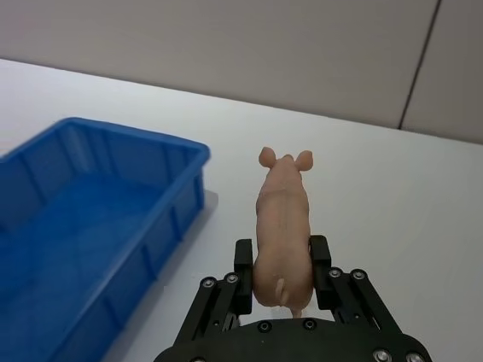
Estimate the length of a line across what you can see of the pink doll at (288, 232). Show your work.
True span ≈ 2.7 cm
Opposite edges: (256, 232), (310, 232)
Span in the image = 310 − 256 = 54 px
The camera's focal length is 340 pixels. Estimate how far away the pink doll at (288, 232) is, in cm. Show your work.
Distance from the camera = focal length × true span / span in the image = 340 × 2.7 / 54 = 17.0 cm
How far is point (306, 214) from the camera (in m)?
0.178
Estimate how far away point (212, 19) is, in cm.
50.8
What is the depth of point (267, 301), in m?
0.154
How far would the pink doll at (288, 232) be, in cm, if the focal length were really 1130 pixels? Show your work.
Distance from the camera = focal length × true span / span in the image = 1130 × 2.7 / 54 = 56.5 cm
